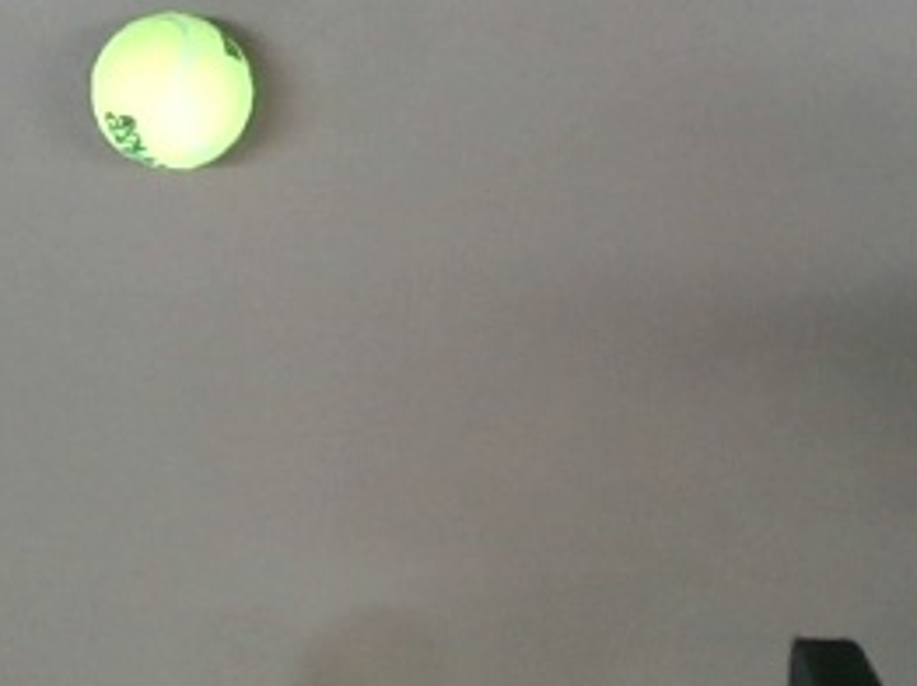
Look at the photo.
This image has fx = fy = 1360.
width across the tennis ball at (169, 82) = 67 mm.
